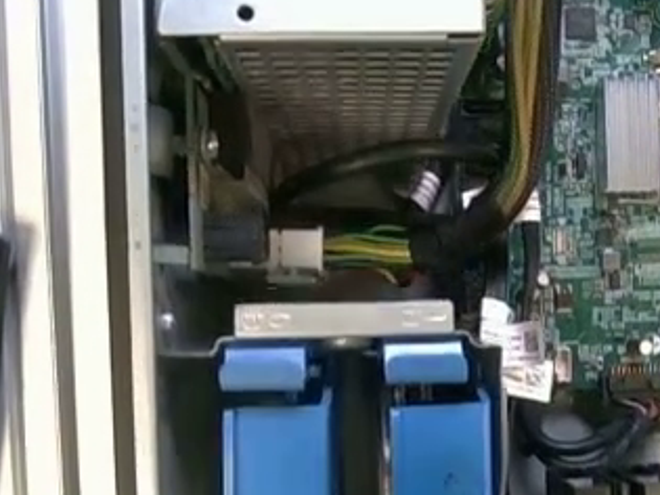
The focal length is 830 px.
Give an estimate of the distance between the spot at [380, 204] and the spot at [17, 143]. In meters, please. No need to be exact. approx 0.15 m
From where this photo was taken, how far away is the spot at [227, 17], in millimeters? Close to 164 mm.
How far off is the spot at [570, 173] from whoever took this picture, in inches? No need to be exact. Depth: 12 in.
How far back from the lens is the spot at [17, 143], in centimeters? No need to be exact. The camera is 34 cm from the spot at [17, 143].
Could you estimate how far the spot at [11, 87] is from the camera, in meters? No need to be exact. About 0.34 m from the camera.
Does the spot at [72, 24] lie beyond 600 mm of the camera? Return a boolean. False
